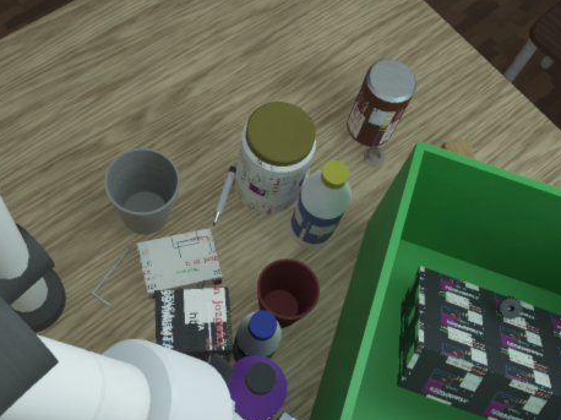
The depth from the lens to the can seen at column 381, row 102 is 36 inches.
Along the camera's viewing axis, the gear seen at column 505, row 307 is 33 inches out.
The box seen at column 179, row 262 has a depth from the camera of 35 inches.
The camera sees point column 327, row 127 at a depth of 40 inches.
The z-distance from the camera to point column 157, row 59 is 41 inches.
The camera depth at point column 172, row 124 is 39 inches.
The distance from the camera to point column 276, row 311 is 35 inches.
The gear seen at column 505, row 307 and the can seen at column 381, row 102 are 11 inches apart.
